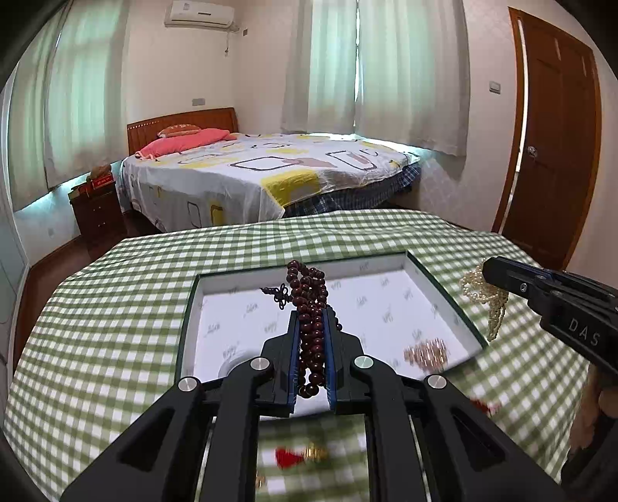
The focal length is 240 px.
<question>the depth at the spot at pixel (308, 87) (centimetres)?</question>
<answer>Roughly 168.5 cm.</answer>
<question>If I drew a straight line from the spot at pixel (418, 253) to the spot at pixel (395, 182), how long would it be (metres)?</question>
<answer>It's about 1.046 m.</answer>
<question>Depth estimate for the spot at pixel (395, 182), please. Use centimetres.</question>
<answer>133.0 cm or so.</answer>
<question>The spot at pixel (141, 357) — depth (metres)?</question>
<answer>0.220 m from the camera.</answer>
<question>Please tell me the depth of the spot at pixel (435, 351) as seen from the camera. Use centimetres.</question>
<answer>23.7 cm or so.</answer>
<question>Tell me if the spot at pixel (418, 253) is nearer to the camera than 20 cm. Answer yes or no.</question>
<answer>No</answer>
